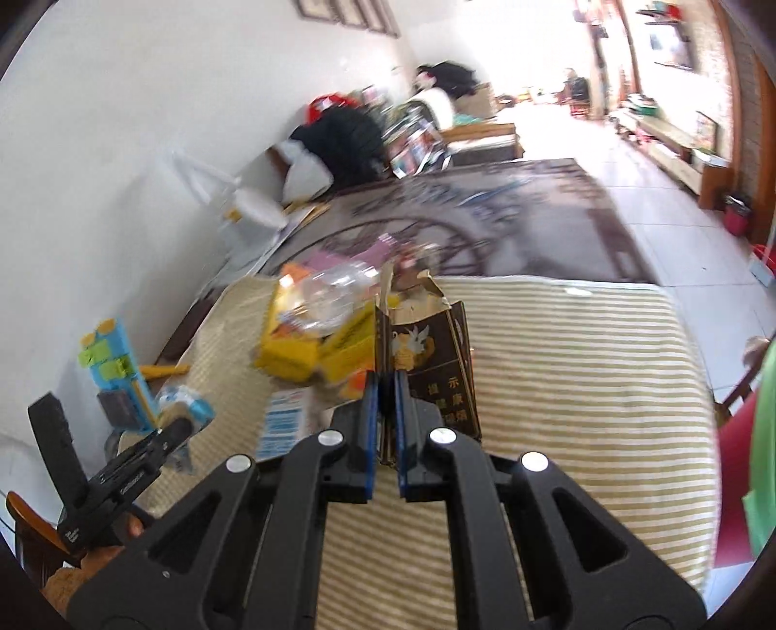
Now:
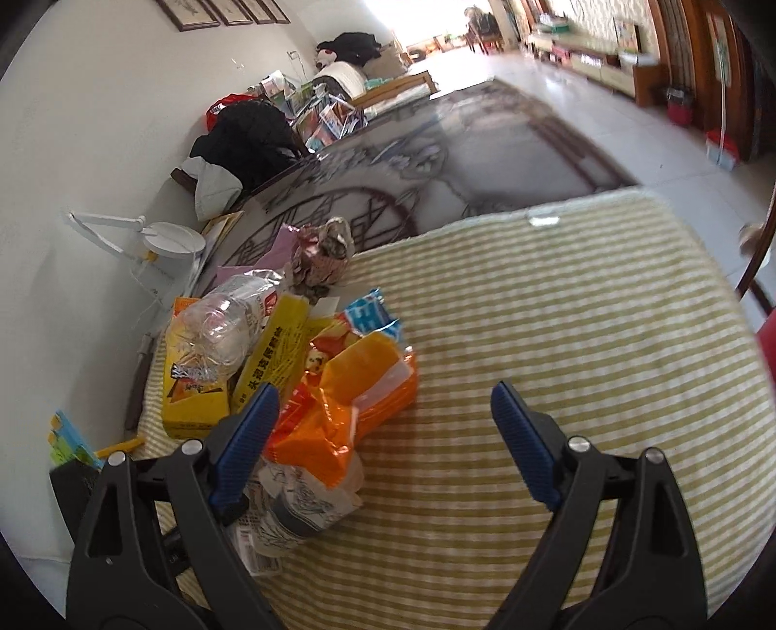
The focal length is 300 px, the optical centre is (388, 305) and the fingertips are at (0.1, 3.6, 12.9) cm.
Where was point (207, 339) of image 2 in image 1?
[320, 303]
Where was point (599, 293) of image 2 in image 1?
[600, 349]
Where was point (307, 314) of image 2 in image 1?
[395, 308]
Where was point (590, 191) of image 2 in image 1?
[617, 279]
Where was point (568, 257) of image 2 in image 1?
[587, 321]
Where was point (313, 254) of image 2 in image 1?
[406, 266]
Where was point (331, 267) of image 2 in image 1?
[418, 280]
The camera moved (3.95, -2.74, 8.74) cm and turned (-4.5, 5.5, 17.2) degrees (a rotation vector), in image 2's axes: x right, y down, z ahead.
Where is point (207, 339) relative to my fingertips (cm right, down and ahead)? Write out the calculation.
Same point in image 1: (320, 303)
Lens distortion: too large to triangulate
Depth ≈ 17.6 cm
Right of the camera ≈ -12.3 cm
Down from the camera ≈ 2.3 cm
Offset = (right, down, depth) - fingertips = (-12.3, 2.3, 17.6) - (0.1, 3.6, 12.9) = (-12.4, -1.3, 4.7) cm
Between the fingers? no
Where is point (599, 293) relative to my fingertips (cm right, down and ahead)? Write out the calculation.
Same point in image 1: (600, 349)
Lens distortion: too large to triangulate
Depth ≈ 16.7 cm
Right of the camera ≈ 14.4 cm
Down from the camera ≈ -0.8 cm
Offset = (right, down, depth) - fingertips = (14.4, -0.8, 16.7) - (0.1, 3.6, 12.9) = (14.3, -4.4, 3.8) cm
Between the fingers? no
